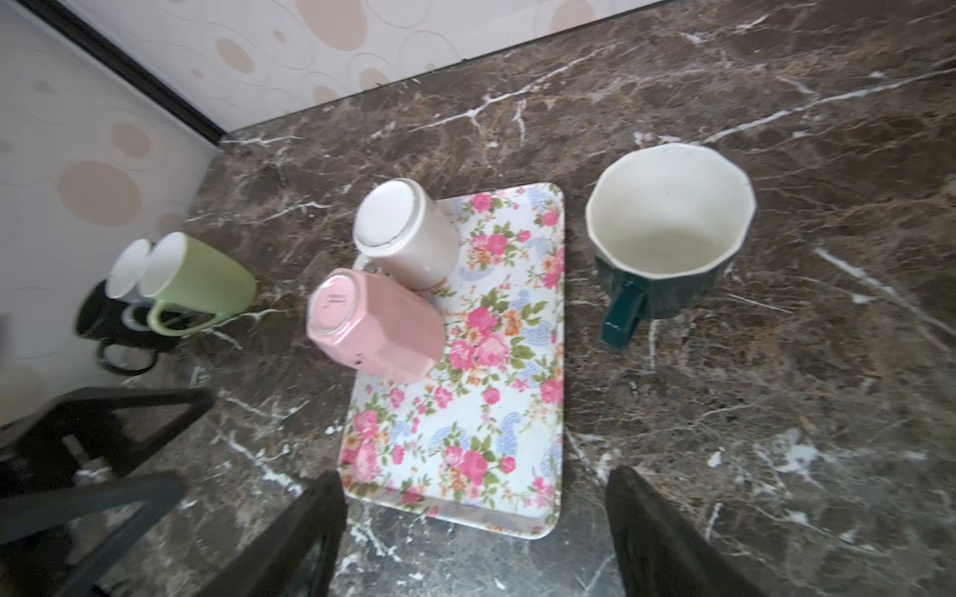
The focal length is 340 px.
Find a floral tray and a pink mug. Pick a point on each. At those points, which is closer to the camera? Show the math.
Floral tray: at (449, 442), depth ≈ 30.5 cm
Pink mug: at (376, 328), depth ≈ 25.8 cm
Comparison: 25.8 < 30.5
Answer: pink mug
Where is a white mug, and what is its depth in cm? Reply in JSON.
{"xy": [403, 235], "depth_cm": 30.1}
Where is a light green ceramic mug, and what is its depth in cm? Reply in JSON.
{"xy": [190, 278], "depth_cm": 40.7}
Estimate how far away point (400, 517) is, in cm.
30.3
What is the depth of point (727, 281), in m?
0.27
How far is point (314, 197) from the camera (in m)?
0.52
